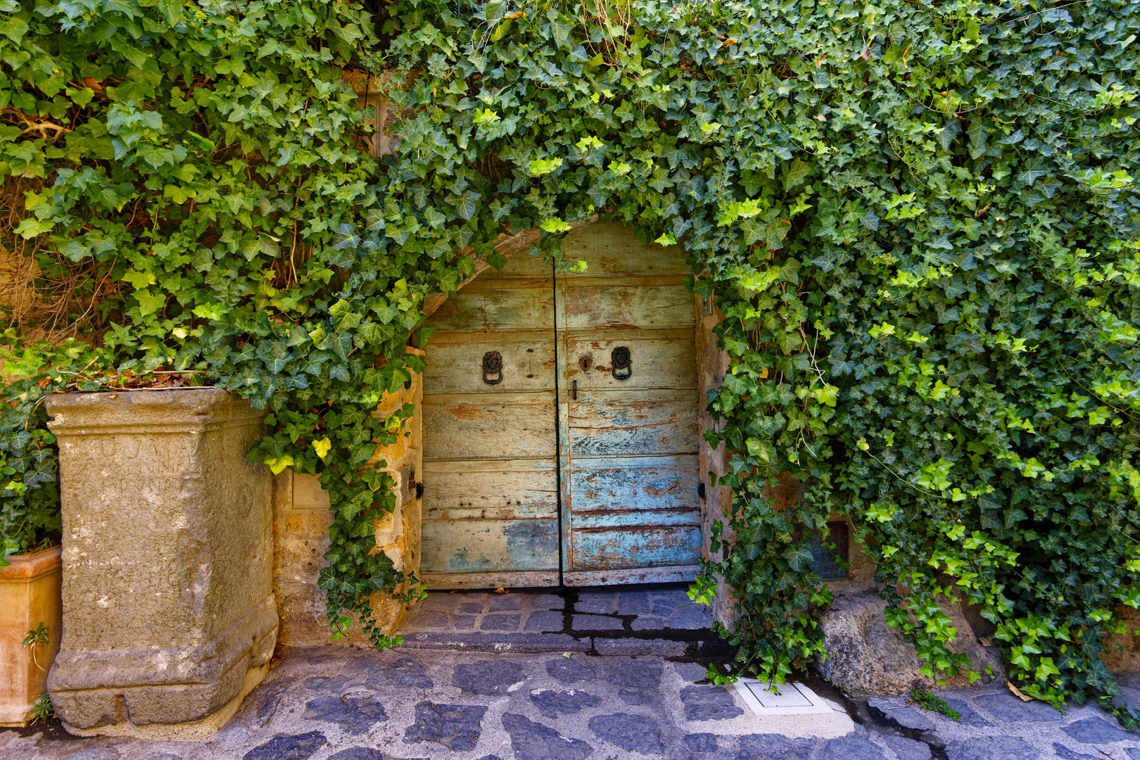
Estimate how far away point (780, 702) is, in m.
2.13
